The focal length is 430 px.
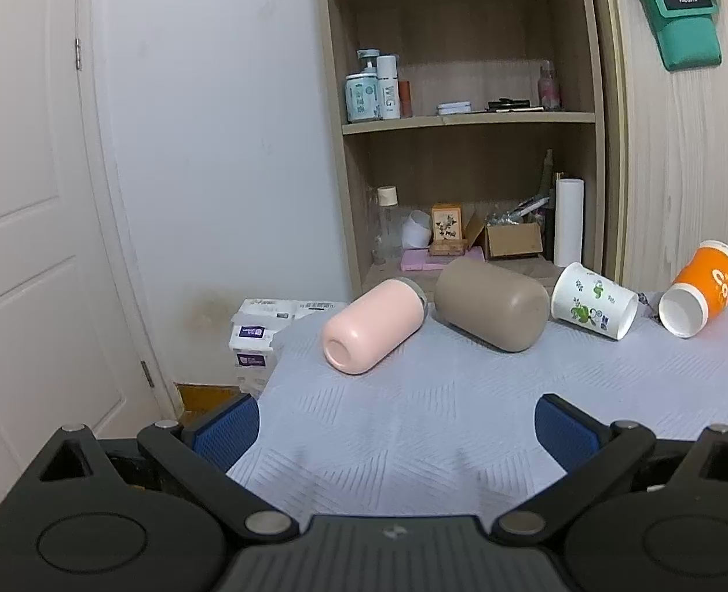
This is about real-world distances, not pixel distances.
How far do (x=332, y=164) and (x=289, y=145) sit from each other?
0.433ft

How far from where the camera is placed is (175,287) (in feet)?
4.385

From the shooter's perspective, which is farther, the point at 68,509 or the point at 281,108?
the point at 281,108

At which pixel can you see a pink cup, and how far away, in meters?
(373, 325), 0.403 meters

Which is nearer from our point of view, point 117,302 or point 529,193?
point 529,193

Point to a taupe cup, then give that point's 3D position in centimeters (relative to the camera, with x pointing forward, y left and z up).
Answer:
(490,305), at (39.8, -12.0, -0.9)

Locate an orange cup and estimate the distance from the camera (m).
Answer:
(703, 290), 0.358 m

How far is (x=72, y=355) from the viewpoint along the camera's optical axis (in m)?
1.051

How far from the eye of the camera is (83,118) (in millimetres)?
1037

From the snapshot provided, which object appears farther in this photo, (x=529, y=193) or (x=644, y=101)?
(x=529, y=193)

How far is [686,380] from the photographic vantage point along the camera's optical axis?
31.5 centimetres

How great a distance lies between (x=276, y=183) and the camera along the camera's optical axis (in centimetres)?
115.8

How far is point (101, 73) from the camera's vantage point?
1.056 m

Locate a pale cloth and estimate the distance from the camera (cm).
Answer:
[444, 403], 35.2 cm

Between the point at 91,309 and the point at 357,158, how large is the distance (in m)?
0.932

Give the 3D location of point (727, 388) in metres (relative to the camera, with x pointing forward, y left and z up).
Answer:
(0.287, -0.333, -0.086)

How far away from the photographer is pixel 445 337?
453mm

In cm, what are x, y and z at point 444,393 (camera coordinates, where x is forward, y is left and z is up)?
(36.6, -6.9, -8.5)

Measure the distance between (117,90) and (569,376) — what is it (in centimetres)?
141.6

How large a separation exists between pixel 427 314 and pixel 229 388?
115.0 cm

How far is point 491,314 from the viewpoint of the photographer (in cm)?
39.6
